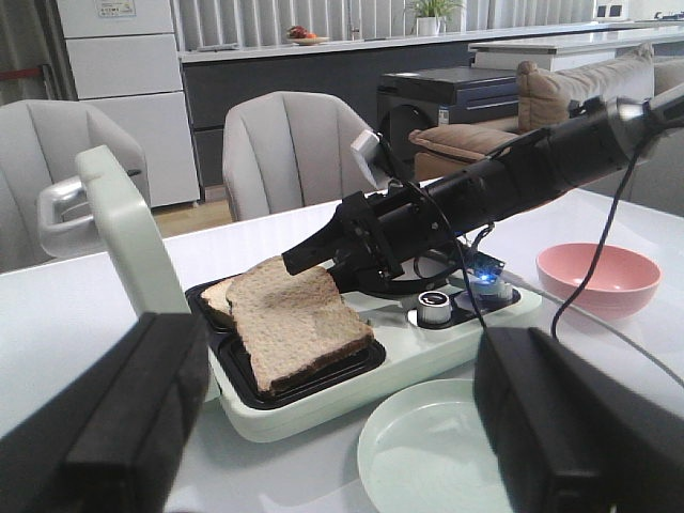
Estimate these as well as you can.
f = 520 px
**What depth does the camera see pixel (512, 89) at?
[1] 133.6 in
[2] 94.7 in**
2

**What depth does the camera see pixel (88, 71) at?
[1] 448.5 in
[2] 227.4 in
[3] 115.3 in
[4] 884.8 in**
3

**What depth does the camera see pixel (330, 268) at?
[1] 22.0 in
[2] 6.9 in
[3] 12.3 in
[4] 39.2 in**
1

